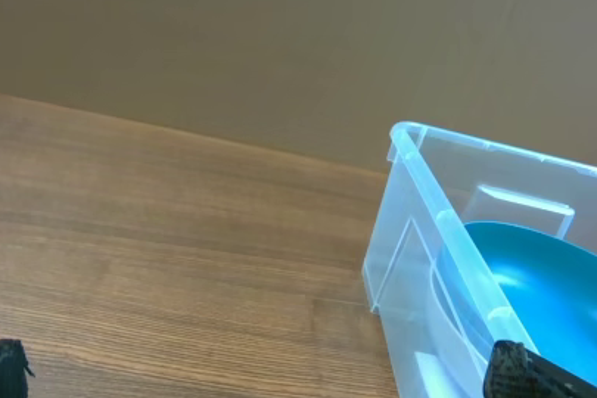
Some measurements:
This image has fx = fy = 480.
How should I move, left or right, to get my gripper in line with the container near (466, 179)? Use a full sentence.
To center on the container, the arm must translate right.

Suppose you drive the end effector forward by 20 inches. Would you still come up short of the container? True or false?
false

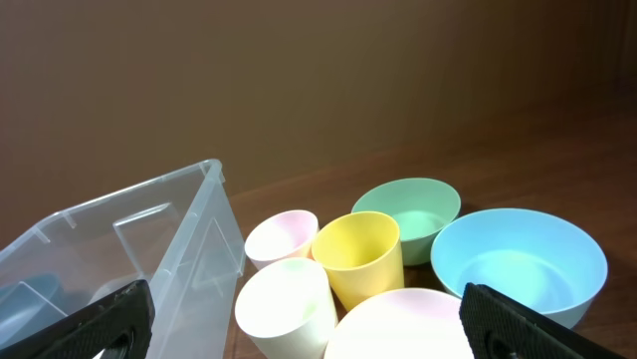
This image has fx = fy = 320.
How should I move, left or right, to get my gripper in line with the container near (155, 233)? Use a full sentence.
To center on the container near (155, 233), the arm must translate left.

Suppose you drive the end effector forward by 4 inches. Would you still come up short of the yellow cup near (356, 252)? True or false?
true

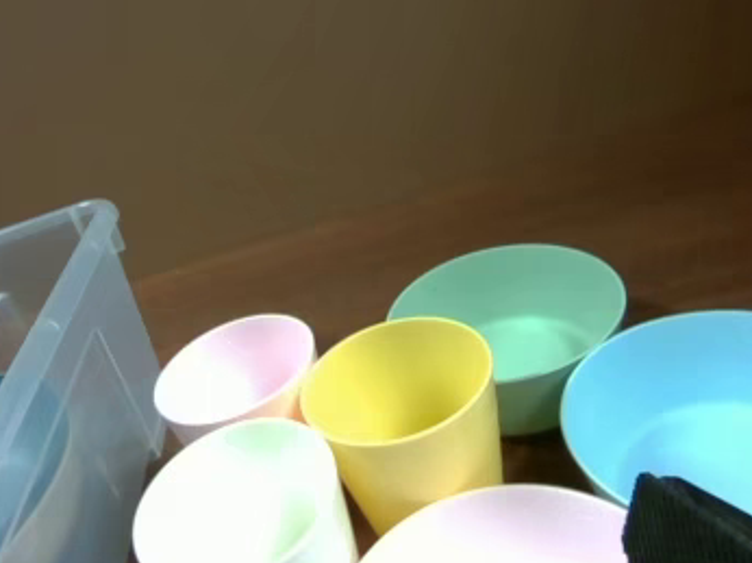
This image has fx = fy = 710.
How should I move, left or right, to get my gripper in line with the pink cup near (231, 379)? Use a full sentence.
To center on the pink cup near (231, 379), the arm must translate left.

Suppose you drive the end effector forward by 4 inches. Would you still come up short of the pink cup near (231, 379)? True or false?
true

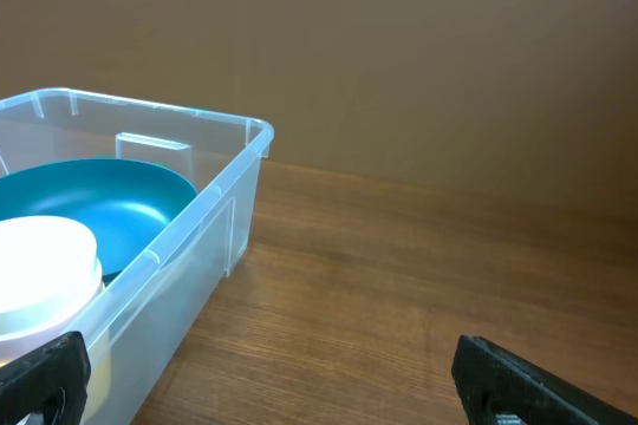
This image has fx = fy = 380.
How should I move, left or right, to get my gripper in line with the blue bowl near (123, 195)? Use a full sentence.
To center on the blue bowl near (123, 195), the arm must translate left.

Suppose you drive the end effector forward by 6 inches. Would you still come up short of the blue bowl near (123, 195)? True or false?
true

